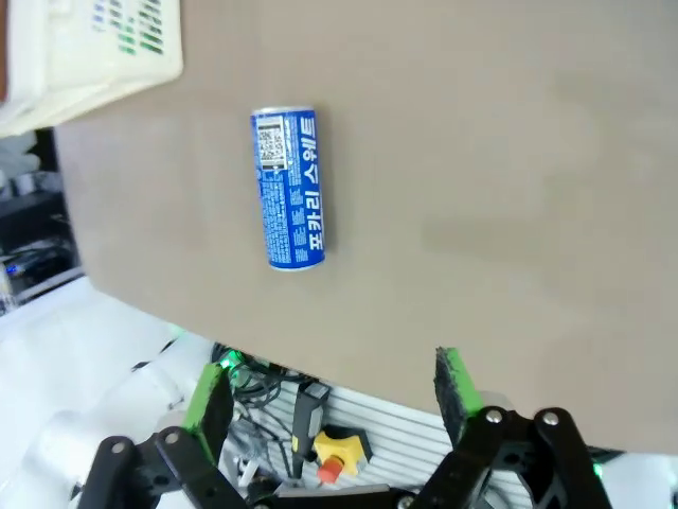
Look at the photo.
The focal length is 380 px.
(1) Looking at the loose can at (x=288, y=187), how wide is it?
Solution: 2.1 inches
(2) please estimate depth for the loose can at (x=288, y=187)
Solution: 12.0 inches
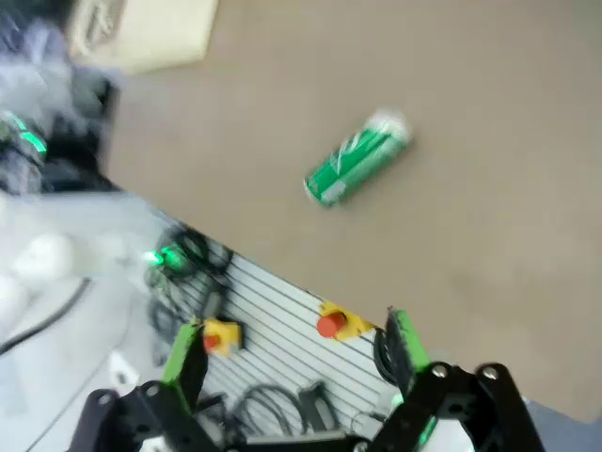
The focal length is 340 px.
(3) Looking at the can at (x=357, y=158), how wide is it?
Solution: 2.0 inches
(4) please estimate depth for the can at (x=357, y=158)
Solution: 14.5 inches
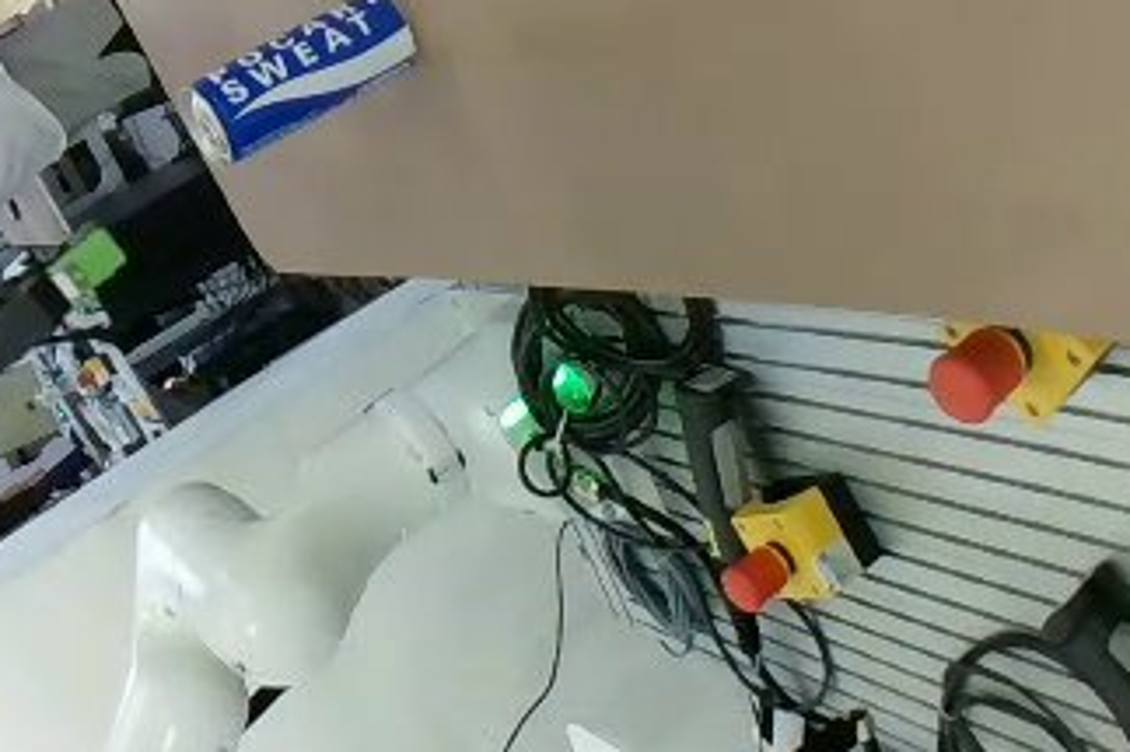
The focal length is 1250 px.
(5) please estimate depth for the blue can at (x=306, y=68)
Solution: 26.8 inches
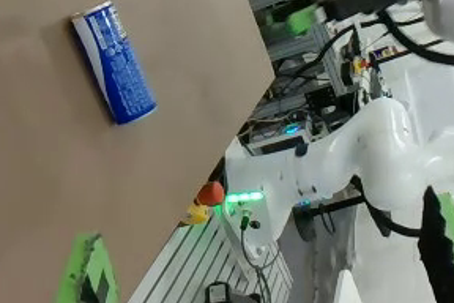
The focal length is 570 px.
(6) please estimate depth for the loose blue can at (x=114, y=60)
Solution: 24.2 inches
